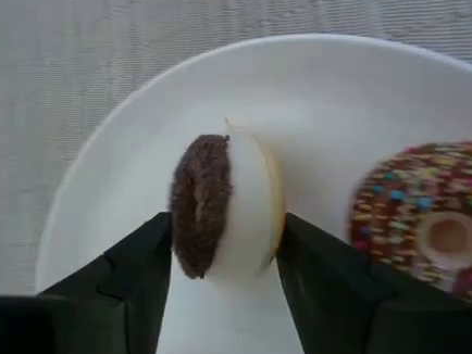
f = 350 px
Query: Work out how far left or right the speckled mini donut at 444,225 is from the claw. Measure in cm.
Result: For the speckled mini donut at 444,225: 5.0 cm to the right.
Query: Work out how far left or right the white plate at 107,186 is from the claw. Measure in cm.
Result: For the white plate at 107,186: 4.4 cm to the left.
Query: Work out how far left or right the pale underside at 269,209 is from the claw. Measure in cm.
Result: For the pale underside at 269,209: 1.1 cm to the right.
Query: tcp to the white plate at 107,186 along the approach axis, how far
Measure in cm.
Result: 4.0 cm.
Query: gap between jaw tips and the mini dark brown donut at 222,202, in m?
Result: The fingertips are 0.025 m from the mini dark brown donut at 222,202.
